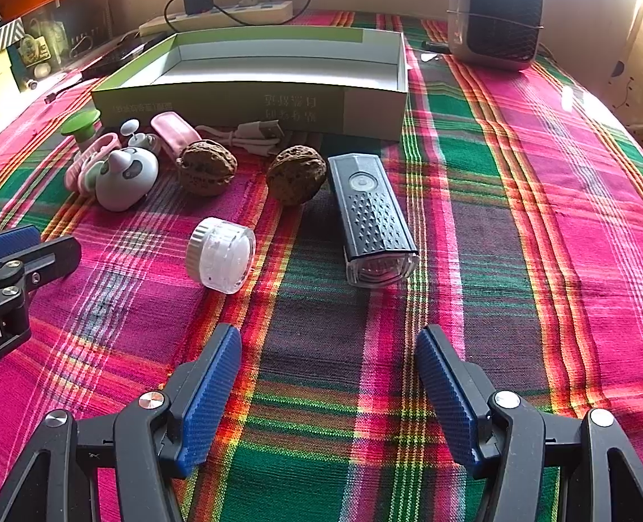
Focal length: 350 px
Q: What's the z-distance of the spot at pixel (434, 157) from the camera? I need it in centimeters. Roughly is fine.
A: 19
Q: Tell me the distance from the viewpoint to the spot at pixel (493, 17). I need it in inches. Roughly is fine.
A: 10
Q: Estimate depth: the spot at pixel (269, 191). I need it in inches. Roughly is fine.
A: 7
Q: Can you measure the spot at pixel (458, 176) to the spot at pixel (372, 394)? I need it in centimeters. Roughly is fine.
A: 13
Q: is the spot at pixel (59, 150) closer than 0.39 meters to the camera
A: Yes
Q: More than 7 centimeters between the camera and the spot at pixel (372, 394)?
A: Yes
